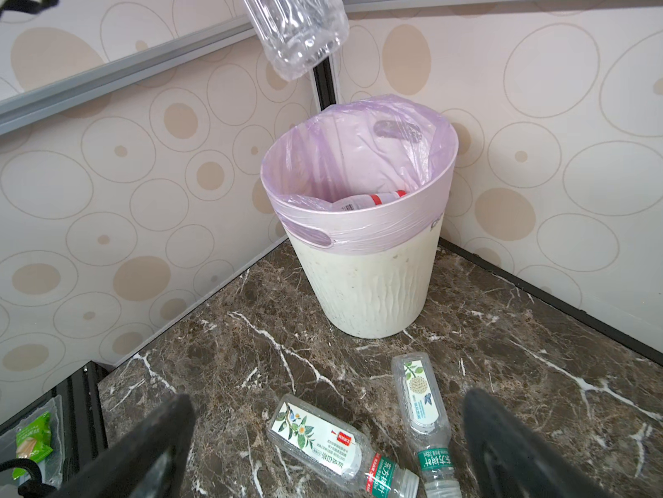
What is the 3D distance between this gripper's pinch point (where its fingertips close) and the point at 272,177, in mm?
336

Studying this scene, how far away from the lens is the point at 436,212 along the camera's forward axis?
335mm

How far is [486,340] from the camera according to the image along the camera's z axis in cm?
47.1

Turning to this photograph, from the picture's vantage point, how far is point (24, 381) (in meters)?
0.53

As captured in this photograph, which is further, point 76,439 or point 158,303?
point 158,303

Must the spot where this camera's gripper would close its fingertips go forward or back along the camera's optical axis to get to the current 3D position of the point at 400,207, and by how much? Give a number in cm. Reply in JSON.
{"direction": "forward", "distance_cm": 19.6}

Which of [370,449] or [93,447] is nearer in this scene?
[370,449]

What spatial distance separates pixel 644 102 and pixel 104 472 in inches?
20.21

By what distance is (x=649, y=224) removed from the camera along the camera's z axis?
1.215 feet

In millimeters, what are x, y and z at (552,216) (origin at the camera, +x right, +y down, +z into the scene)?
(361, -50, 458)

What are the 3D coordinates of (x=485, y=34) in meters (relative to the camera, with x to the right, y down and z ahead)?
(0.213, -0.279, 0.386)

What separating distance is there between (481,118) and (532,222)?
191 millimetres

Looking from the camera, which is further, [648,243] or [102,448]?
[102,448]

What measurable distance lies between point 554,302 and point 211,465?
2.053ft

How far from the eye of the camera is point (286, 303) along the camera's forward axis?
1.952 ft

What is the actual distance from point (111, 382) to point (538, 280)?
854mm

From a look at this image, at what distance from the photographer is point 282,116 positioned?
2.112ft

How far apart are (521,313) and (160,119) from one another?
0.71 m

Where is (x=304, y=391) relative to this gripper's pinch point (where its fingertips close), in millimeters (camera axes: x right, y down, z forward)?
(-43, 175, 377)

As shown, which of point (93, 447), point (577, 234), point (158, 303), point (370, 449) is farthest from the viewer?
point (158, 303)

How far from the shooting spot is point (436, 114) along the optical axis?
378mm

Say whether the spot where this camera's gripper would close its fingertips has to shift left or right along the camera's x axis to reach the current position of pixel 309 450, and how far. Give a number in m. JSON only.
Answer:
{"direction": "left", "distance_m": 0.027}

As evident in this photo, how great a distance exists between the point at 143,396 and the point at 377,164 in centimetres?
59.5

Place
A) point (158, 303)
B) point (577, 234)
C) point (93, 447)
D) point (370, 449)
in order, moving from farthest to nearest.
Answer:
point (158, 303)
point (93, 447)
point (577, 234)
point (370, 449)

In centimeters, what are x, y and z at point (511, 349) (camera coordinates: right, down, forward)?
(29.1, 15.3, 45.5)

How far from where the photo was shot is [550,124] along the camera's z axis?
0.39 meters

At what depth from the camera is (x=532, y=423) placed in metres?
0.39
